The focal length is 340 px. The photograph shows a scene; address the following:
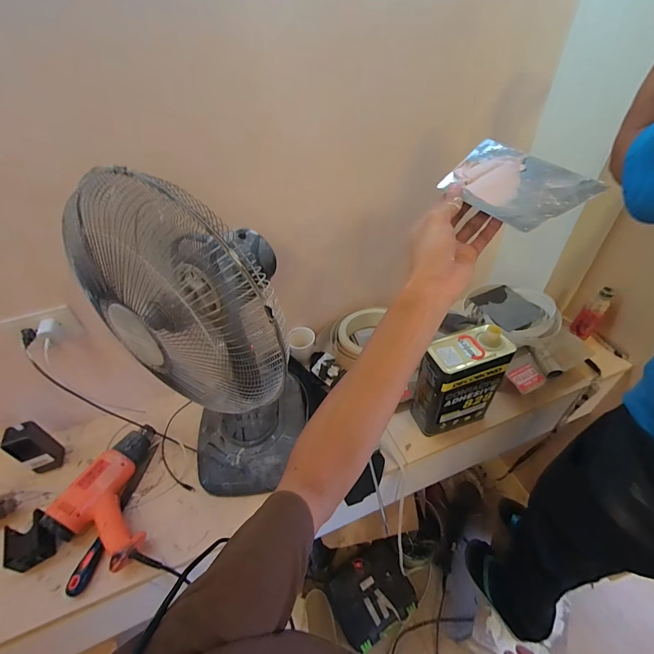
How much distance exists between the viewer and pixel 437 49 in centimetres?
69.4

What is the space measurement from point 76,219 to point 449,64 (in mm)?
757

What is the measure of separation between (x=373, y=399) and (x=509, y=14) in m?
0.81

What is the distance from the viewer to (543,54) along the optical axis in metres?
0.72

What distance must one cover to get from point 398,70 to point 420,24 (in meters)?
0.08

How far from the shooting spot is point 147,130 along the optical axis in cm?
51.2

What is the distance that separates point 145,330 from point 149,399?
51.7 cm

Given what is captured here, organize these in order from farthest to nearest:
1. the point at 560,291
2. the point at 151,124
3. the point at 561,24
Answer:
the point at 560,291
the point at 561,24
the point at 151,124

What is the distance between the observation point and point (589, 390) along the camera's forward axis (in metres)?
0.91

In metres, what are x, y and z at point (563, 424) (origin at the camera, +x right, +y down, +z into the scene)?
(0.728, 0.302, 1.060)

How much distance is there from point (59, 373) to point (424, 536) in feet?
3.98

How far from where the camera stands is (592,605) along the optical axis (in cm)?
119.1

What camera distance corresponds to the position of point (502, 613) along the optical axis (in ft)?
3.34

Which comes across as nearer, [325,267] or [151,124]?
[151,124]

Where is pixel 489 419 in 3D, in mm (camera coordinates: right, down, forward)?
(403, 229, 853)

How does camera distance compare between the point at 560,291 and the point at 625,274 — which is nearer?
the point at 625,274

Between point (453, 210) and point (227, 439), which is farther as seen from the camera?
point (227, 439)

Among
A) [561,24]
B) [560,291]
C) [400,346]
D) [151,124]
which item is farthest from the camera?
[560,291]

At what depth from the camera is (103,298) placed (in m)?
0.47

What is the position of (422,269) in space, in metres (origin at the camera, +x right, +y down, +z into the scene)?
(0.091, -0.055, 0.328)

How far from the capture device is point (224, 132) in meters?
0.63

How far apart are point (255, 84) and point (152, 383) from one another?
70.6 cm

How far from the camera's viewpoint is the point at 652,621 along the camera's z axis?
3.872 feet
